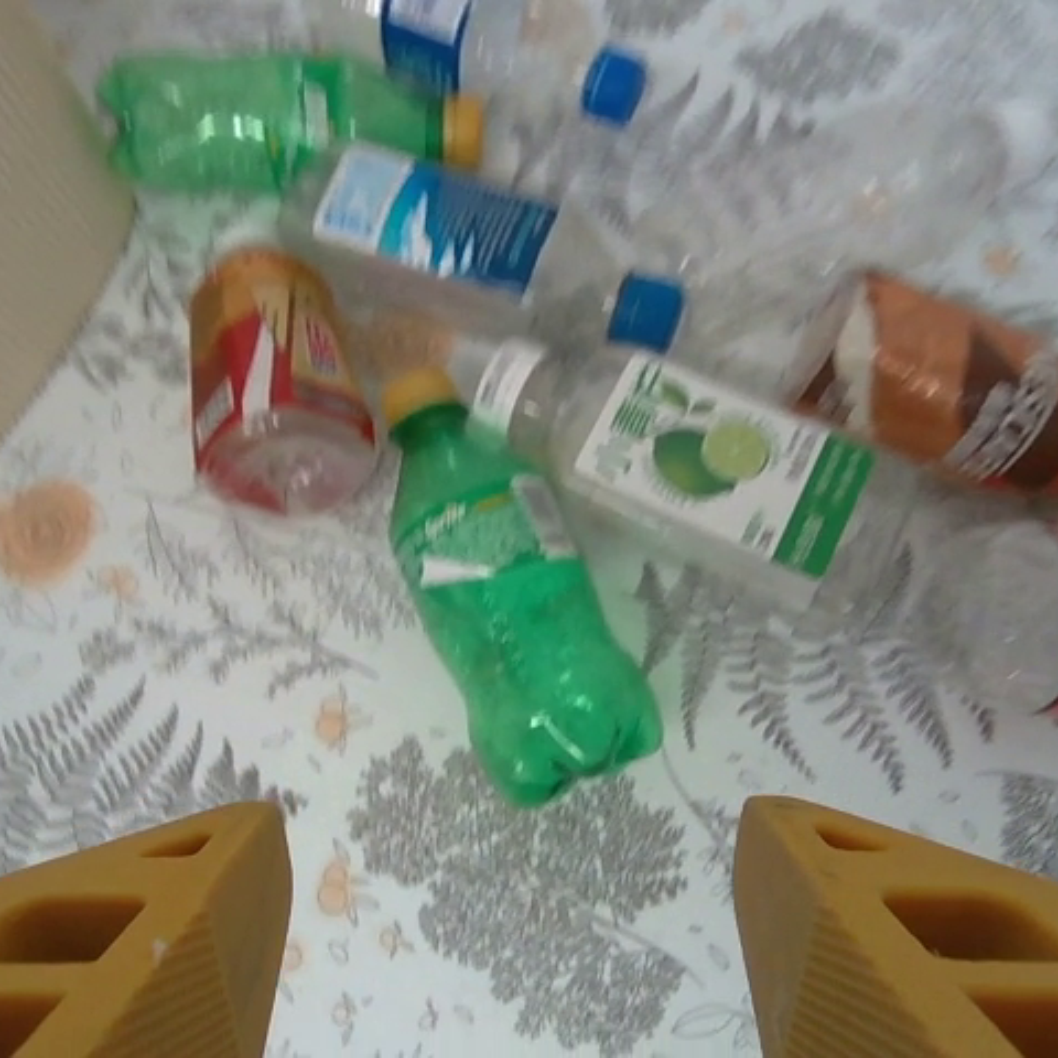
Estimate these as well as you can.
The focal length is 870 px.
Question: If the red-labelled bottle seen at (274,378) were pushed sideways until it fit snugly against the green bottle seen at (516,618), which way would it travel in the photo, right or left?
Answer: Right.

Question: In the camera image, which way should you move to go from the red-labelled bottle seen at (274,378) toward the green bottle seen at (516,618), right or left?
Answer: Right.

